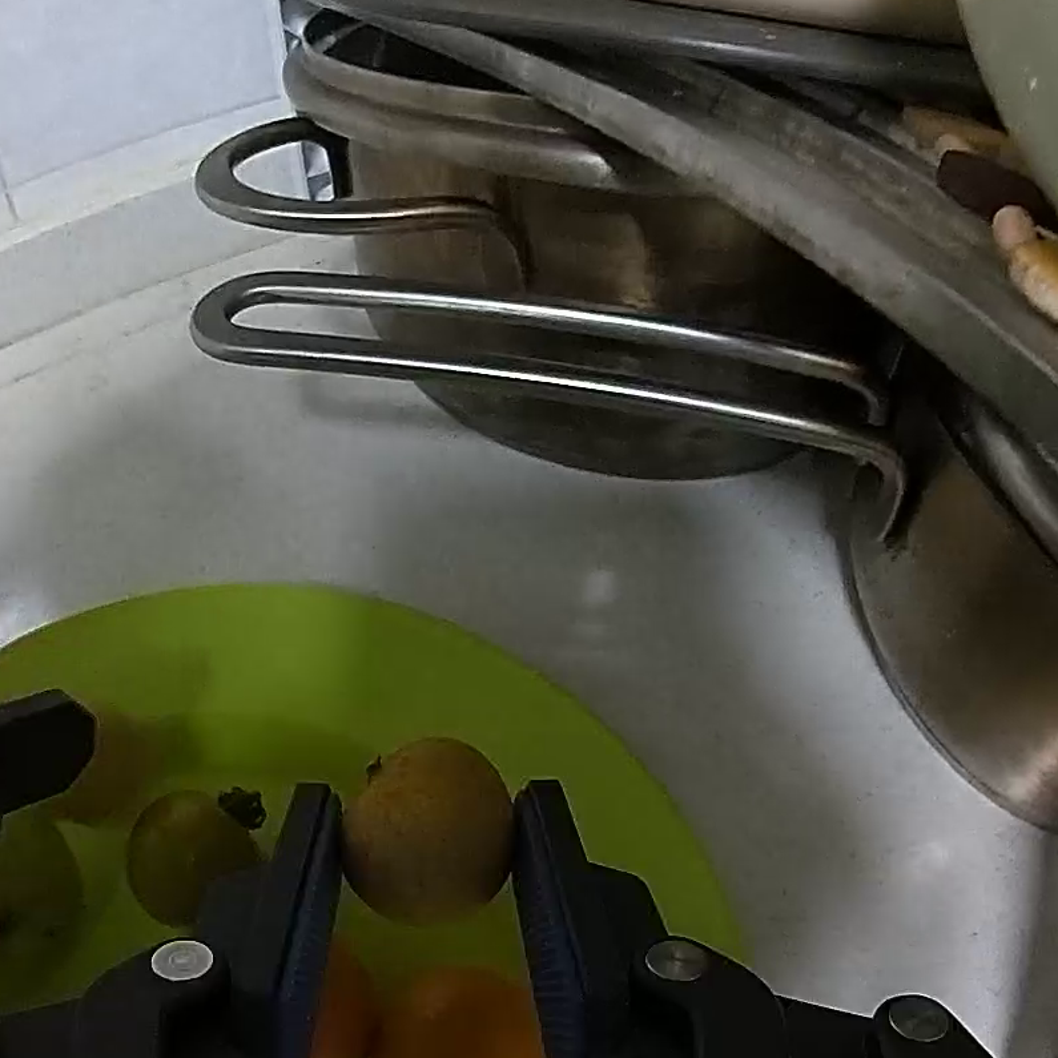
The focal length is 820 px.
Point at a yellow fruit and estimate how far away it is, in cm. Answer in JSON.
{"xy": [425, 836], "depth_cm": 10.8}
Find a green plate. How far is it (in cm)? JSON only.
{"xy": [254, 687], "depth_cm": 18.7}
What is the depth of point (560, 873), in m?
0.094
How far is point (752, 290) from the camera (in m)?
0.175
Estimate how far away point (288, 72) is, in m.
0.197
